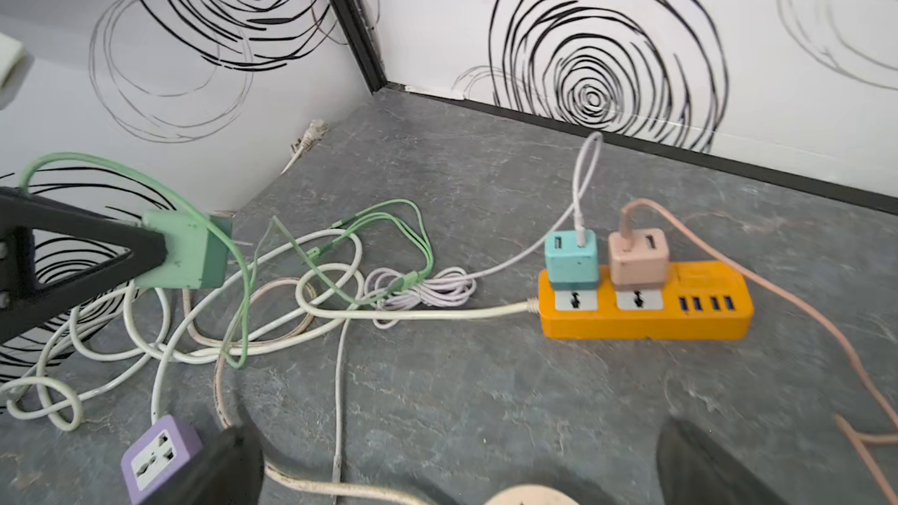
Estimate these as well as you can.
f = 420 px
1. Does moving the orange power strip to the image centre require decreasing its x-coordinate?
Yes
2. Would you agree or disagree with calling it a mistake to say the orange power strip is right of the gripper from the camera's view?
Disagree
